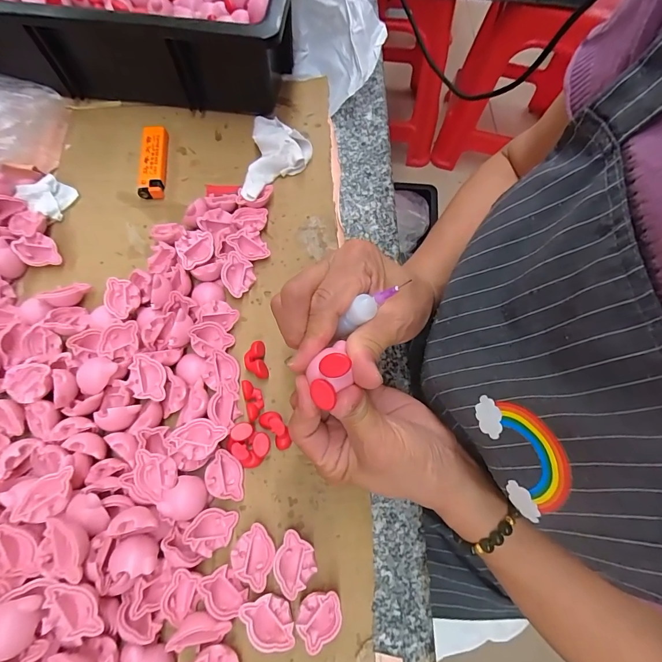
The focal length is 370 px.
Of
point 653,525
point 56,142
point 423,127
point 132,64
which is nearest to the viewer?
point 653,525

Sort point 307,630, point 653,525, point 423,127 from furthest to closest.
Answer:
1. point 423,127
2. point 307,630
3. point 653,525

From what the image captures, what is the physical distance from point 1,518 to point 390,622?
0.878ft

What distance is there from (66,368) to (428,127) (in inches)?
53.58

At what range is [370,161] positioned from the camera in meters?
0.395

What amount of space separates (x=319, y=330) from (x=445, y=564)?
29.5 centimetres

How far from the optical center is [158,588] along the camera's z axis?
24.3 cm

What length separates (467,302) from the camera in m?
0.234

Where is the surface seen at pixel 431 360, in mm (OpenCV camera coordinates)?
(68, 20, 249)

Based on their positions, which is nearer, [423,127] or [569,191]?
[569,191]

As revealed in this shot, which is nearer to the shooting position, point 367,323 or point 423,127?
point 367,323

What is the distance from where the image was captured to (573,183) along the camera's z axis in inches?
7.73

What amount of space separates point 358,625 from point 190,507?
0.139 meters

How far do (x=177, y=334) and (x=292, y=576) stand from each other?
19.0 centimetres

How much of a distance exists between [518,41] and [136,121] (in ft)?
3.729

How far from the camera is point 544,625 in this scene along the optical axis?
233mm

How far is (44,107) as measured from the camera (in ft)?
1.109

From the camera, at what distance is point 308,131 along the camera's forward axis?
40.4 cm

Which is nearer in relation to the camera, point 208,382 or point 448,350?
point 448,350

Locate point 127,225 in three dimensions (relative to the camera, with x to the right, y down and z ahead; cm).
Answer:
(-19.3, -10.0, 34.9)

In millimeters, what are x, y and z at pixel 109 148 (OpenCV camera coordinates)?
(-229, -189, 381)

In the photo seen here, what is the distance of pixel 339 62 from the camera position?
16.42 inches

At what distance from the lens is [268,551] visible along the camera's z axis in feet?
0.827
